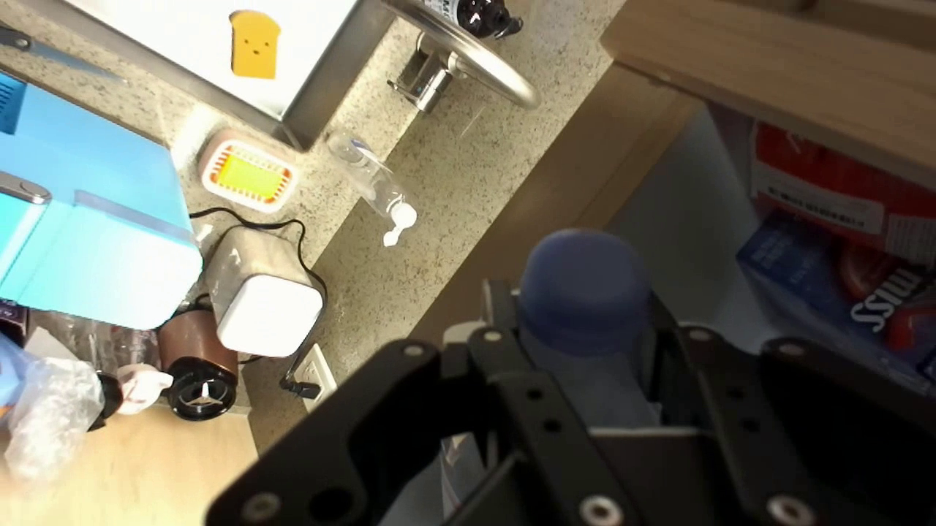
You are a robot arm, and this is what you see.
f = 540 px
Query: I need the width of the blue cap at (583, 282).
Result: 3.6 cm
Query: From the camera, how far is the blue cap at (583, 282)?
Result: 15.1 cm
